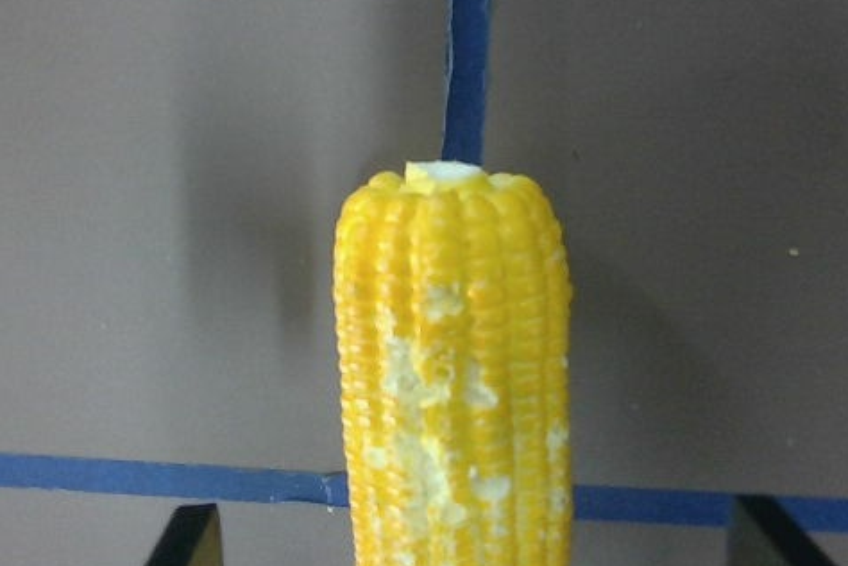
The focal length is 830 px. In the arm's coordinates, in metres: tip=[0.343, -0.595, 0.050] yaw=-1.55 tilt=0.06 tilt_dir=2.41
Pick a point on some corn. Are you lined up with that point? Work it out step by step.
Corn: at (451, 396)
Where the gripper would land: (467, 500)
Gap right in the picture ≈ -0.004 m
Gap up in the picture ≈ 0.023 m
Picture right, in the arm's axes = (cos(yaw), sin(yaw)) = (cos(-1.55), sin(-1.55)) = (0.021, -1.000)
Picture up, in the arm's axes = (-sin(yaw), cos(yaw)) = (1.000, 0.021)
Move = gap right × picture right + gap up × picture up = -0.004 × (0.021, -1.000) + 0.023 × (1.000, 0.021) = (0.023, 0.004) m
Goal = tip + move = (0.343, -0.595) + (0.023, 0.004) = (0.366, -0.591) m
Length of the move = √(0.023² + 0.004²) = 0.023 m
Lined up (within 0.02 m)? 0.023 ≥ 0.02, so no
